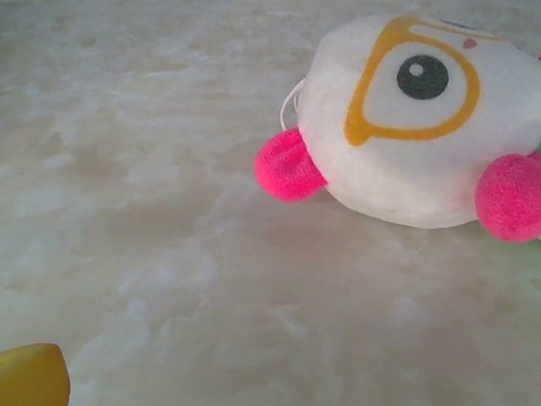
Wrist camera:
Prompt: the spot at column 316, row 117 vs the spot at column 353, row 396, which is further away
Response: the spot at column 316, row 117

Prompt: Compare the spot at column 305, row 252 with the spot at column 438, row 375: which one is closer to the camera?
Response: the spot at column 438, row 375

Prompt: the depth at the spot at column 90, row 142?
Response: about 28.3 cm

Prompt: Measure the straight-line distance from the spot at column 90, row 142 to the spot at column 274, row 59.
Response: about 13.5 cm

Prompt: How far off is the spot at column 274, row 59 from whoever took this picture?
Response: about 33.6 cm

